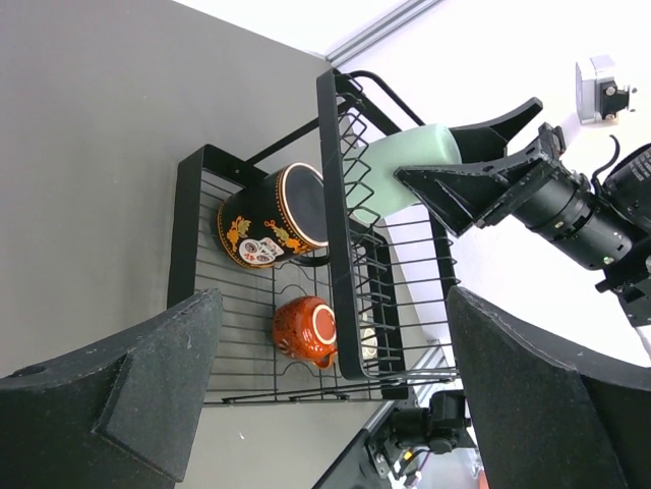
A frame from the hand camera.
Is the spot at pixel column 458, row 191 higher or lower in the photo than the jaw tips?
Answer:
higher
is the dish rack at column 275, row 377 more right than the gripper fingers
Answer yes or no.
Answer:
no
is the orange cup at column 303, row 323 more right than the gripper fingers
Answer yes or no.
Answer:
no
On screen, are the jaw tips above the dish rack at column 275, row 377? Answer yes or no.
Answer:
yes
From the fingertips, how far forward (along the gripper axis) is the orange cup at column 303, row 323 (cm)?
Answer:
15.6 cm
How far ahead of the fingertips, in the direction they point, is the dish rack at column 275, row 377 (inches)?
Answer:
4.4 in
